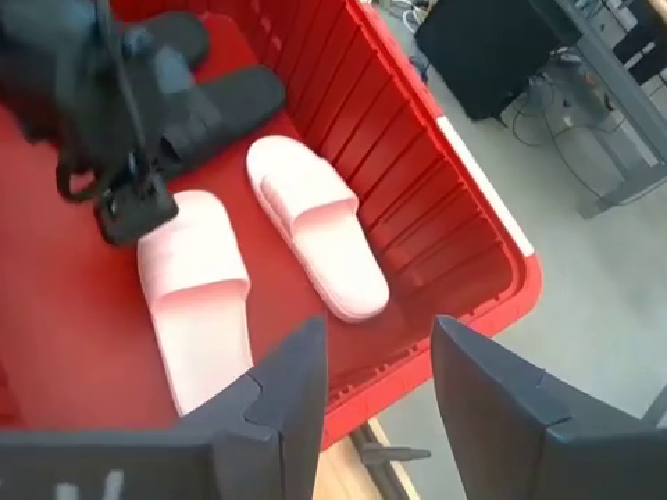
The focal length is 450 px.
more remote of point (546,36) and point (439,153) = point (546,36)
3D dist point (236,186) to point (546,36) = 1.984 metres
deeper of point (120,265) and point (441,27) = point (441,27)
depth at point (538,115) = 2.697 metres
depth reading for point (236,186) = 0.551 metres
